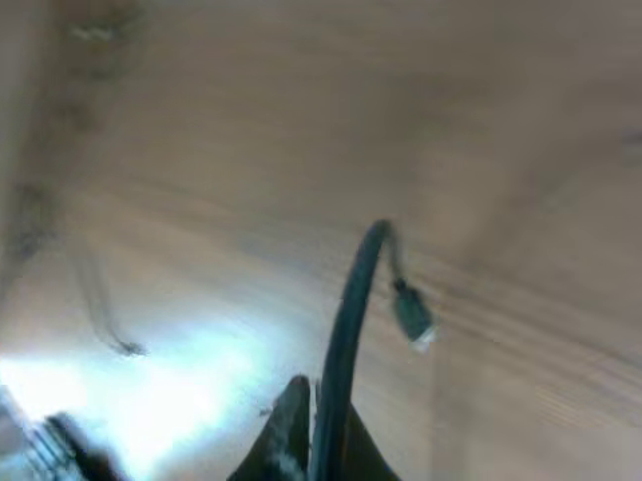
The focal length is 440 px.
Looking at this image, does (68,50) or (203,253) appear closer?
(203,253)

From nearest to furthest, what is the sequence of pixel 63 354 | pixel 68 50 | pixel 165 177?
pixel 165 177
pixel 63 354
pixel 68 50

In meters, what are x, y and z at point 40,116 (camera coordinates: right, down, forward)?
(-0.493, -0.218, 0.755)

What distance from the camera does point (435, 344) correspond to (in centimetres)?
29.0

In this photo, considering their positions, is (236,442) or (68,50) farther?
(68,50)

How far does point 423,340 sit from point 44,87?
2.617ft

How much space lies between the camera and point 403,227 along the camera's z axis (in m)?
0.313

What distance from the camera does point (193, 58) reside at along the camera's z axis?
49.3 centimetres

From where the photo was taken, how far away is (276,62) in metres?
0.409

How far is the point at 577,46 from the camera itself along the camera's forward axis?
256mm

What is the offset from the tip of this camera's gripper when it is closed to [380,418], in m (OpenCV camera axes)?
(0.043, 0.093, 0.214)

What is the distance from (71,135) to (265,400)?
0.542 meters

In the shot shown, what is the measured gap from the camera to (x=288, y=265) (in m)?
0.375

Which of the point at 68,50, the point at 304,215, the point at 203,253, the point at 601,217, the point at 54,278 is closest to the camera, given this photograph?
the point at 601,217

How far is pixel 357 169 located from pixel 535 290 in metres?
0.155

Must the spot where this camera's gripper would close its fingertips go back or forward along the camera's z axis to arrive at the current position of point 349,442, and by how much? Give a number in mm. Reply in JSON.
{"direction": "back", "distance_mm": 30}

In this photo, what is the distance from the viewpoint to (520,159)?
0.269 metres

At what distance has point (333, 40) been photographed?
36.9 cm

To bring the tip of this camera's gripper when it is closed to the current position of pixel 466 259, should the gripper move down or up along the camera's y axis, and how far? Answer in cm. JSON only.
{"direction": "up", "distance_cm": 2.2}

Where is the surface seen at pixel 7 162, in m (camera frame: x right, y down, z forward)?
(-0.573, -0.143, 0.782)

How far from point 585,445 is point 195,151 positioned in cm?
42.1

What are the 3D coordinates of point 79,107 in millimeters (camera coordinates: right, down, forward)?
(-373, -205, 663)

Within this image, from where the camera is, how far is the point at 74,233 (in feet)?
2.065

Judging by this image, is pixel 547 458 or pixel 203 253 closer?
pixel 547 458

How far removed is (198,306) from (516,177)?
0.319 metres

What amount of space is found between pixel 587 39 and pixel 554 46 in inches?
0.69

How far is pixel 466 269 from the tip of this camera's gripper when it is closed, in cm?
21.1
